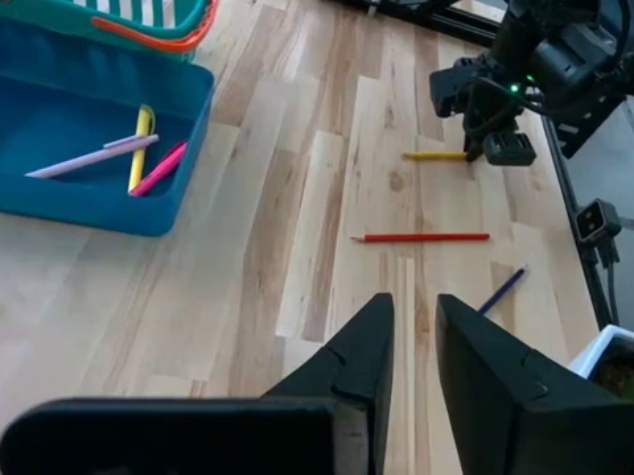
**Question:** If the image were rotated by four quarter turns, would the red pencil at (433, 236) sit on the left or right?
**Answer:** Right

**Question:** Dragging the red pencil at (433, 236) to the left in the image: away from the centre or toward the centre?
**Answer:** Toward the centre

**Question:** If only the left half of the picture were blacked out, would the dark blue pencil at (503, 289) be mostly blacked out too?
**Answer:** No

